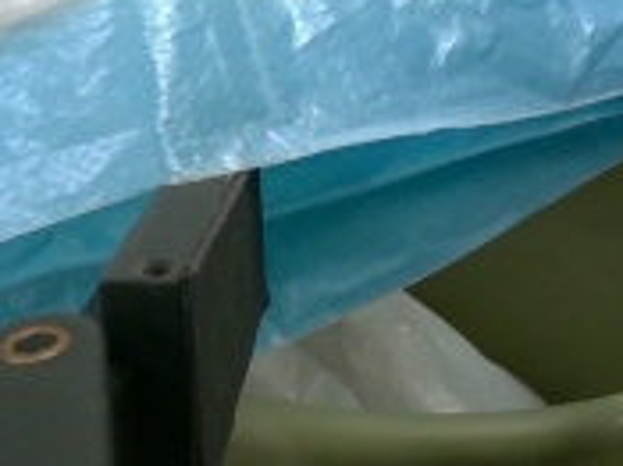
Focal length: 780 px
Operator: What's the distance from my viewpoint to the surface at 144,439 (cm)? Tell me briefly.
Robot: The estimated depth of the surface at 144,439 from the camera is 8.0 centimetres.
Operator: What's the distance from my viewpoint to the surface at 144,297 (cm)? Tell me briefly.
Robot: The estimated depth of the surface at 144,297 from the camera is 7.5 centimetres.
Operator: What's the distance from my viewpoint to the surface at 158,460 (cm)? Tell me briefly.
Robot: The estimated depth of the surface at 158,460 from the camera is 8.1 centimetres.
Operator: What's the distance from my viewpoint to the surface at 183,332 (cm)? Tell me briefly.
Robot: The estimated depth of the surface at 183,332 from the camera is 7.6 centimetres.
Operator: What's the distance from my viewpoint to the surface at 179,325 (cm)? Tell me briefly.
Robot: The estimated depth of the surface at 179,325 from the camera is 7.5 centimetres.
